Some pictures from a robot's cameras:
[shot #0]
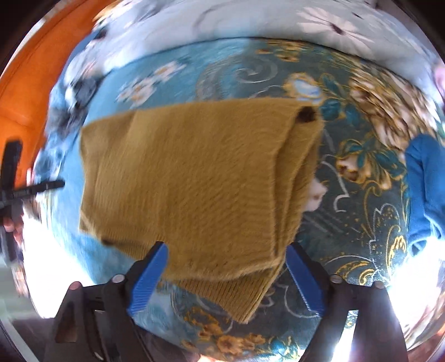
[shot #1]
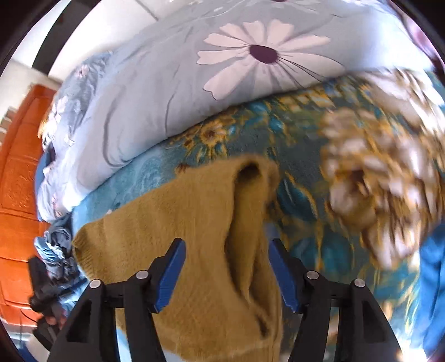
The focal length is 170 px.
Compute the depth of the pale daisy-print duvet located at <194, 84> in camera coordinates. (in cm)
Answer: 18.0 cm.
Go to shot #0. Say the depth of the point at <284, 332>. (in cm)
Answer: 16.2 cm.
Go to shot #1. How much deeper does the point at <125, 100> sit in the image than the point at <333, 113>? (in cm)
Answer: 8.1 cm.
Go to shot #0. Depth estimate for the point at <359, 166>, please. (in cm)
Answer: 17.7 cm.
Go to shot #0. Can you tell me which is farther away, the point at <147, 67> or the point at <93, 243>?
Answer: The point at <147, 67>.
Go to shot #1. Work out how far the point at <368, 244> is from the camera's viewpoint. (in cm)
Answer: 11.2 cm.
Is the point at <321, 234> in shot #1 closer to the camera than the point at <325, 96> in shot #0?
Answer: Yep.
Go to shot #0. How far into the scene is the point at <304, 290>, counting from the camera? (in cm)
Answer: 7.1 cm.
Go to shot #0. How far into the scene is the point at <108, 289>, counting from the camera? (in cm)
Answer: 5.8 cm.
